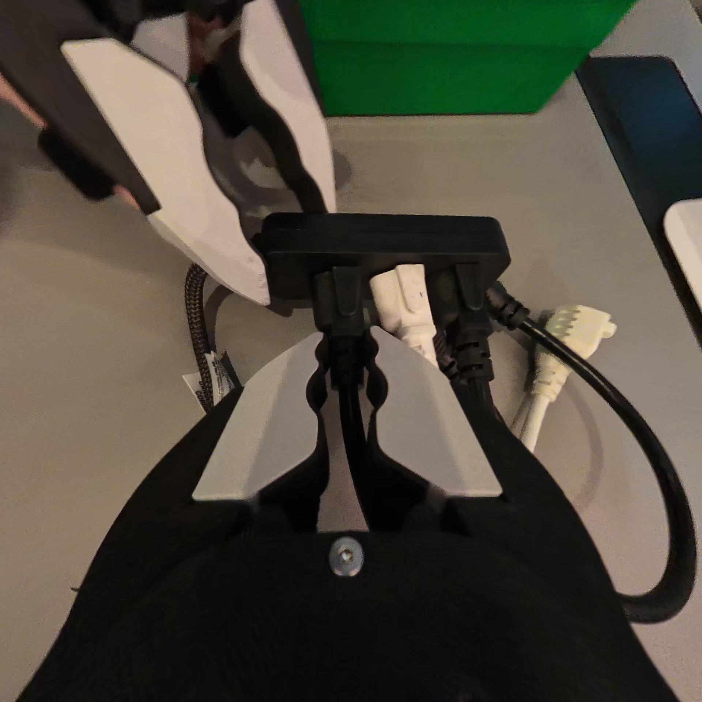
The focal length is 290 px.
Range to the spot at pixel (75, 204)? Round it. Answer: 8 inches.
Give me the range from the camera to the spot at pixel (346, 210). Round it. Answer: 8 inches.
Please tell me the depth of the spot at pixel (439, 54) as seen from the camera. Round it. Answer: 8 inches.
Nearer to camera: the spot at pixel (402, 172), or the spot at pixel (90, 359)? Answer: The spot at pixel (90, 359).
